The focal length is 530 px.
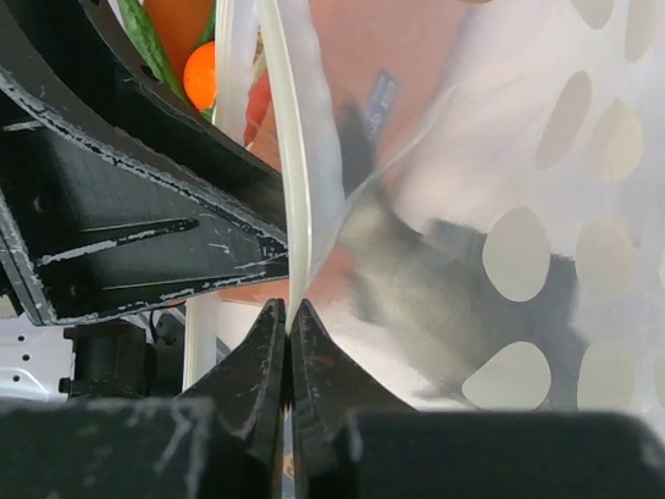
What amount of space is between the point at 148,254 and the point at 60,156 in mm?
38

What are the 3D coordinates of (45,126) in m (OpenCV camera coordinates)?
(-0.078, -0.033, 0.132)

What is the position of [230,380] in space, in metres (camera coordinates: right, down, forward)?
(-0.018, 0.021, 0.085)

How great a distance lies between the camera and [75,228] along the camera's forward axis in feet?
0.49

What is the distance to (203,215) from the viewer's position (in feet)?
0.49

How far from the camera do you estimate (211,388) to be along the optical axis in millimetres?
82

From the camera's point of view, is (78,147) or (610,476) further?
(78,147)

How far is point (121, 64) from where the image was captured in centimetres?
16.5

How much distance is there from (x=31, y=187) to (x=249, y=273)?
0.07m

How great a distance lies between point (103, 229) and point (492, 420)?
14.4 centimetres

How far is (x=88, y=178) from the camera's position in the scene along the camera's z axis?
14.3cm

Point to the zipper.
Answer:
[298, 181]

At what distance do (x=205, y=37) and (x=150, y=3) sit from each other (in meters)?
0.06

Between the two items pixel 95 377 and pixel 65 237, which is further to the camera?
pixel 95 377

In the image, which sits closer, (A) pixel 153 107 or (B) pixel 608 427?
(B) pixel 608 427

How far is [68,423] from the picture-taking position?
2.9 centimetres

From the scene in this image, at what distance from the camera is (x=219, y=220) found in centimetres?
14.8

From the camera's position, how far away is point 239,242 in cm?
15.1
